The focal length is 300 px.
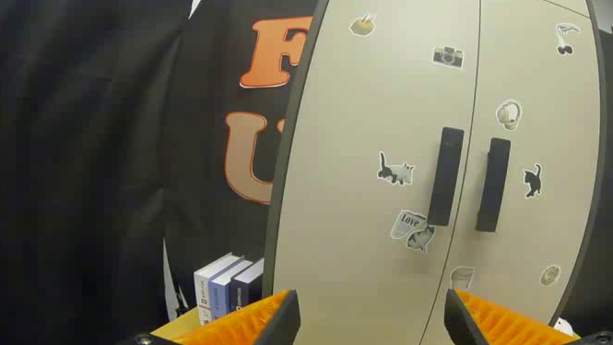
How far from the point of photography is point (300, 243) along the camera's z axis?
43.9cm

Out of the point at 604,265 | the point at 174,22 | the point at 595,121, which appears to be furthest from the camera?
the point at 174,22

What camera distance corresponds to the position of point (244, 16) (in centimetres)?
106.0

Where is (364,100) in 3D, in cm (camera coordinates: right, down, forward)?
(8.2, -12.0, 41.1)

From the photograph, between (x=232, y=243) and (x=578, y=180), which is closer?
(x=578, y=180)

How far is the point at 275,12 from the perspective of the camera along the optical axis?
1028mm

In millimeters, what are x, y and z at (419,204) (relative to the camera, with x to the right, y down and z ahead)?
(160, 54, 396)

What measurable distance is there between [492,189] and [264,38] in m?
1.025

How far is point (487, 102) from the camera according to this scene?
36.7 centimetres

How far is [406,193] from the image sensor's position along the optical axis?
0.400 m

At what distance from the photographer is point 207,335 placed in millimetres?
99

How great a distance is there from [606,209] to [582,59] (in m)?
0.793

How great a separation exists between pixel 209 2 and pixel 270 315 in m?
1.430

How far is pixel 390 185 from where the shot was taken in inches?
15.96

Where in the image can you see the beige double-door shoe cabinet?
(377,204)

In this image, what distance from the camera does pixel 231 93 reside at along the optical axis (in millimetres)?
1069

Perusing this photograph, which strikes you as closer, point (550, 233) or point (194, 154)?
point (550, 233)

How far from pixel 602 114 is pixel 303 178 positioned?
1.765 ft
